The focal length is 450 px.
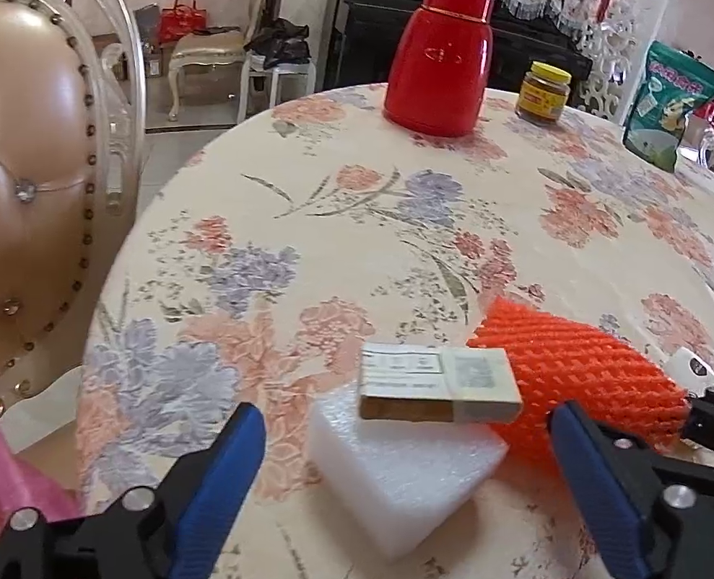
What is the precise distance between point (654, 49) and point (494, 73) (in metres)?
1.736

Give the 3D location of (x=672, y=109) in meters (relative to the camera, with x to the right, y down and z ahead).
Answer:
(0.593, -0.355, 0.645)

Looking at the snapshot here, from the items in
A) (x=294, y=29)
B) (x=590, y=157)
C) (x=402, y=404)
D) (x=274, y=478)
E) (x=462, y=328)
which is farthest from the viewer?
(x=294, y=29)

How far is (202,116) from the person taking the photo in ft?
8.504

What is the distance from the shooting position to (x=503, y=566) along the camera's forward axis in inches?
6.89

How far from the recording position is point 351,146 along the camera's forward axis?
507 millimetres

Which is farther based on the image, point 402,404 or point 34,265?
point 34,265

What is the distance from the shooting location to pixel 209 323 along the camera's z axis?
27.3 cm

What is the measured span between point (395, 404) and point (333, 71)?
2.291 meters

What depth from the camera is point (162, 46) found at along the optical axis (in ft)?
9.786

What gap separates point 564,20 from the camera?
84.41 inches

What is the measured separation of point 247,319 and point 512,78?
8.248 ft

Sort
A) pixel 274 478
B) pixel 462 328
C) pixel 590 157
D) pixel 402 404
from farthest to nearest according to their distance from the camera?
pixel 590 157 → pixel 462 328 → pixel 274 478 → pixel 402 404

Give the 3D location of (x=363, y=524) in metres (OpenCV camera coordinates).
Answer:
(0.001, 0.104, 0.178)

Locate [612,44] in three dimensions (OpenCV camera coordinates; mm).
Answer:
(1468, -1482, 2030)

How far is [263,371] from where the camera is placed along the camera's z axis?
0.251 metres

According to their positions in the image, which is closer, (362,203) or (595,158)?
(362,203)

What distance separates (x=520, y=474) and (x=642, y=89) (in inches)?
33.23

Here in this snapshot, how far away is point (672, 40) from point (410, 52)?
149.60 inches

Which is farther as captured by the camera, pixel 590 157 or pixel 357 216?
pixel 590 157

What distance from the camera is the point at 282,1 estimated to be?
2.142 metres

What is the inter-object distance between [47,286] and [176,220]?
209mm

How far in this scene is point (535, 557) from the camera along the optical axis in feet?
0.584
